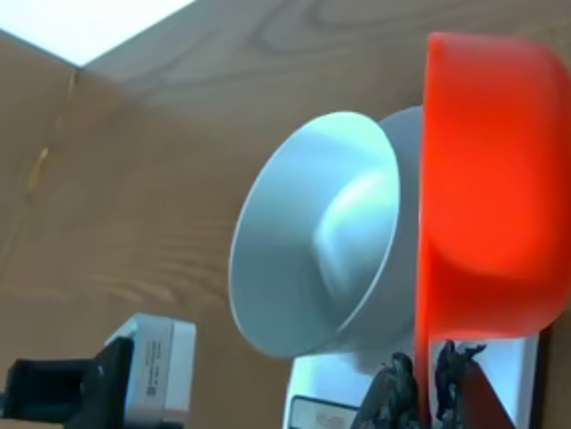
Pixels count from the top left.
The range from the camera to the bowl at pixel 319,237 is 36cm.
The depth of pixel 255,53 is 61cm.
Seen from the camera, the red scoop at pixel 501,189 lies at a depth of 9cm.
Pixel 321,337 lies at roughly 32cm from the camera.
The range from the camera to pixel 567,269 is 9cm.
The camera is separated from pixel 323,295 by 35cm.
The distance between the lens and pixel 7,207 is 99cm.
